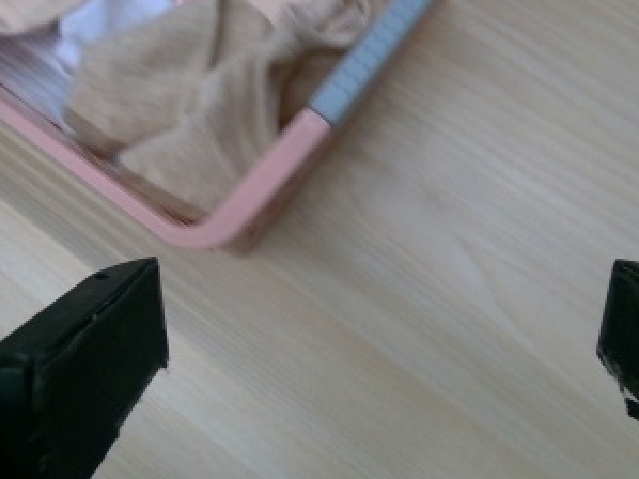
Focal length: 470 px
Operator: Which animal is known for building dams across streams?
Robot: The beaver
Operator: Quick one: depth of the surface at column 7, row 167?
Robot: Looks like 25 centimetres.
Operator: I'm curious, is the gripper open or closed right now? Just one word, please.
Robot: Open
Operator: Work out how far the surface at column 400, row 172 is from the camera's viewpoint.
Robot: Maybe 24 centimetres.
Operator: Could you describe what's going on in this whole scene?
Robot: A robot's or hand-held gripper's two black fingers hover over a pale wood-grain surface. In the upper left is part of a pink container with a grey-blue section on its rim, holding crumpled beige and whitish fabric items. The picture is a little blurry.
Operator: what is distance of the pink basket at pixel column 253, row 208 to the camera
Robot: Looks like 16 centimetres.
